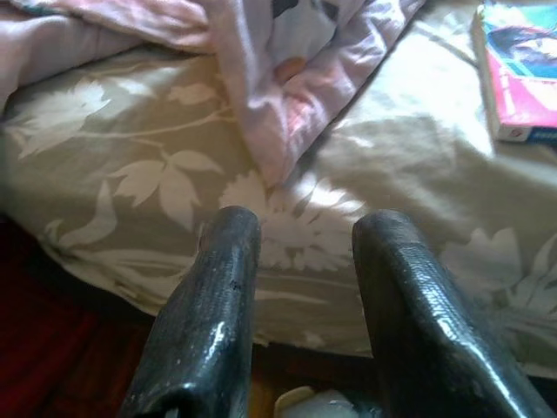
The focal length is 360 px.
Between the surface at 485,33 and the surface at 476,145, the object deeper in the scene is the surface at 485,33.
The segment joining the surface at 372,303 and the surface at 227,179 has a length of 18 cm.
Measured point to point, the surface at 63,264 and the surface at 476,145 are 41 cm apart.
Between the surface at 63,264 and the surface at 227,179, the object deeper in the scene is the surface at 63,264.
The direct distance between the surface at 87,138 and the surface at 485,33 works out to 33 cm.
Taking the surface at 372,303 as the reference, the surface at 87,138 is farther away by 18 cm.
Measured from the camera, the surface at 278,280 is 29 cm away.
